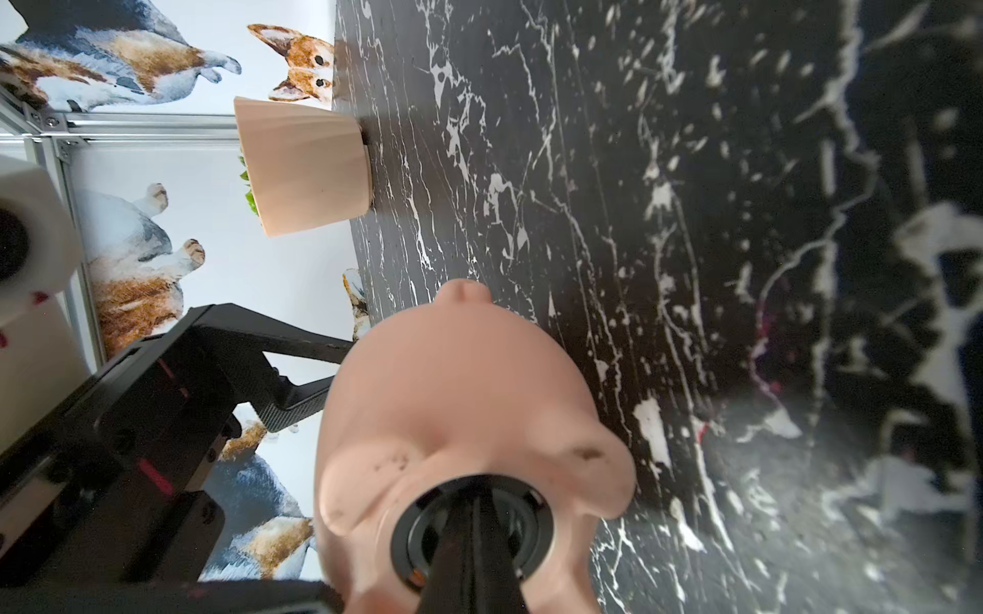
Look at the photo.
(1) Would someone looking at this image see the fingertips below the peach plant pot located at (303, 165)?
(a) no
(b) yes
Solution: (b)
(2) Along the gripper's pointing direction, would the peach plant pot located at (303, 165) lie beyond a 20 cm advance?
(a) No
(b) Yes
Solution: (b)
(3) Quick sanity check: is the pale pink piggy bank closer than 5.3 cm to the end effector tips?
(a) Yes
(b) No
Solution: (a)
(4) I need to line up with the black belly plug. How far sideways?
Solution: Left: 1.8 cm
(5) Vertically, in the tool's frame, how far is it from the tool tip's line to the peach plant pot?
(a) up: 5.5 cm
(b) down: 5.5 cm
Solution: (a)
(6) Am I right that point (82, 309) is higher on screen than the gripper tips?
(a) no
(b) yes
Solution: (b)
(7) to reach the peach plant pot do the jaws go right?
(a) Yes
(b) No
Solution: (b)
